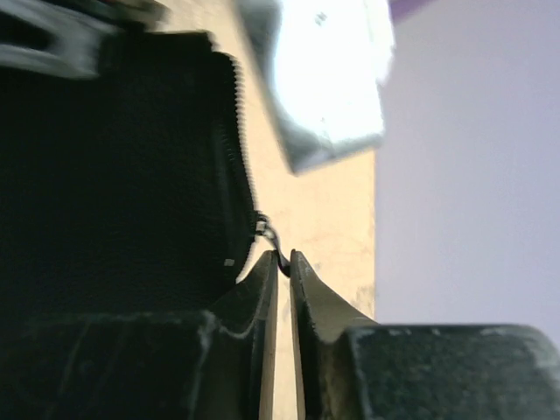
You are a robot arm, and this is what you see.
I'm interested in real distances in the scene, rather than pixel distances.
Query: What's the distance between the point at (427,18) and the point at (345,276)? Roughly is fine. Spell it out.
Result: four hundred sixty-six millimetres
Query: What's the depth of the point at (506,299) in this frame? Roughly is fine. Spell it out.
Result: five hundred sixty millimetres
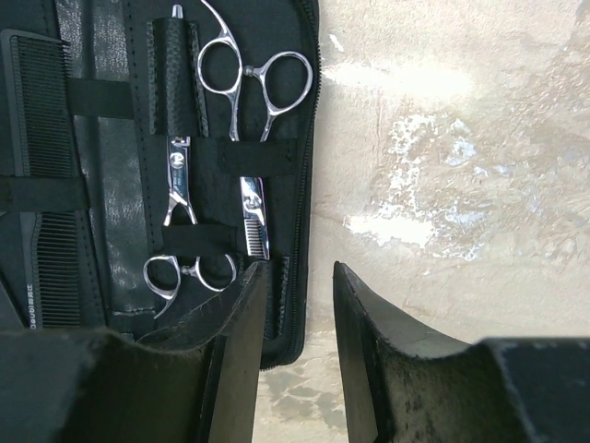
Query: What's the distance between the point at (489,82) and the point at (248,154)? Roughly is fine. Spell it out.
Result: one hundred thirty millimetres
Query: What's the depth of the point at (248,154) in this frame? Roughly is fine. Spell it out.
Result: one hundred eighty-five millimetres
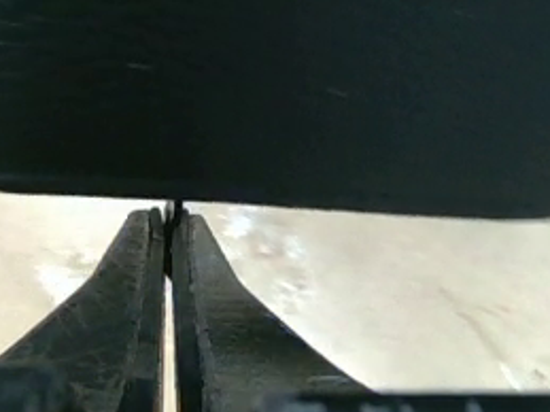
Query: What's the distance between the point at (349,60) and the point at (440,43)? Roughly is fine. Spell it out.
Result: twelve millimetres
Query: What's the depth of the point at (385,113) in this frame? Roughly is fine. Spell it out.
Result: one hundred thirteen millimetres
